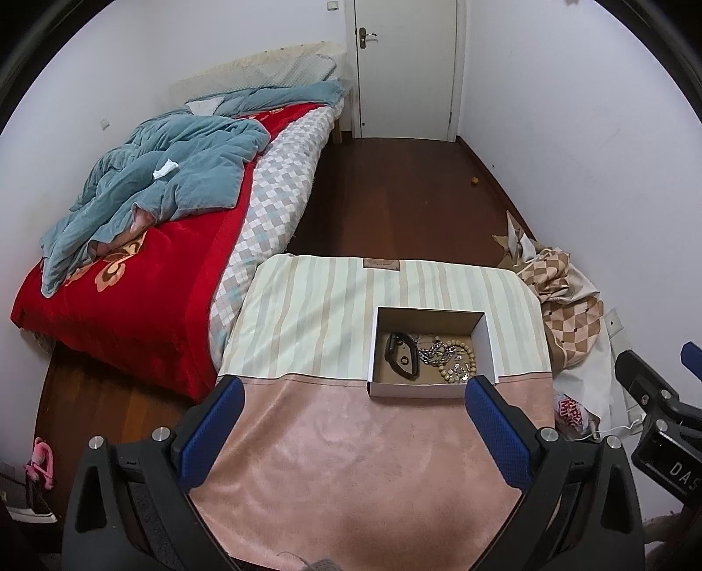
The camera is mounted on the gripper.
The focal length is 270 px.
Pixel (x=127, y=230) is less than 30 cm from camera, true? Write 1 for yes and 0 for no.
0
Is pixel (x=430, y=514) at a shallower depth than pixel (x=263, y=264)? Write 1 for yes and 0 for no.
1
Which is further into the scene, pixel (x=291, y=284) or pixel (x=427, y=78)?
pixel (x=427, y=78)
